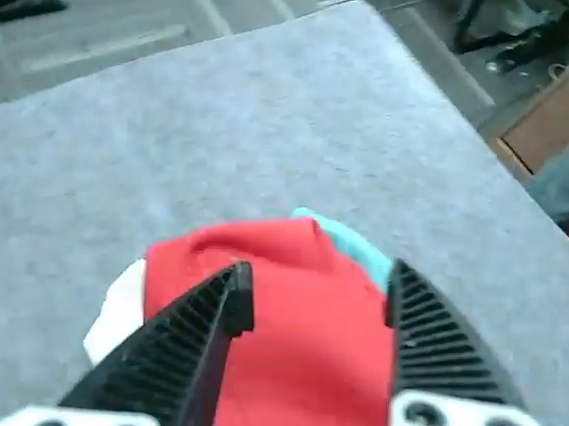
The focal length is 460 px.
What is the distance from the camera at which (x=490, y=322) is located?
359mm

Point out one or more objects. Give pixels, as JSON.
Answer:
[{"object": "teal shirt", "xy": [348, 250]}]

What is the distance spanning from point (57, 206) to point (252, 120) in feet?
0.533

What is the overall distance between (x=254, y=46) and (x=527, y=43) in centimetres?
159.6

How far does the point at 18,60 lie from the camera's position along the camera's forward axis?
1.172 meters

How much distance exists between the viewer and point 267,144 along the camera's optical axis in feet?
1.230

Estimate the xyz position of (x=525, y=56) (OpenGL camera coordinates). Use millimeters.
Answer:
(847, 551, -1639)

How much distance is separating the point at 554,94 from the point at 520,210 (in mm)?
773

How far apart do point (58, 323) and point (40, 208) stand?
0.260 feet

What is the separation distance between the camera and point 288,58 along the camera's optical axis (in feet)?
1.373

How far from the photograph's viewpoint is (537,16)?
1769 mm

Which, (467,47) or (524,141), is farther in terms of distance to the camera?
(467,47)

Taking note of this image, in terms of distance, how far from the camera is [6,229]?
298 mm

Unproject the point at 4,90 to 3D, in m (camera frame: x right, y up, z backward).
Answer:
(-0.694, 0.303, -1.128)

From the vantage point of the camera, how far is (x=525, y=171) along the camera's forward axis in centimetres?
113.5

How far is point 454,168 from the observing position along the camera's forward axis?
414 millimetres

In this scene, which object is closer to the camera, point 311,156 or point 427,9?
point 311,156

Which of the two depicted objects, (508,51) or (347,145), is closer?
(347,145)
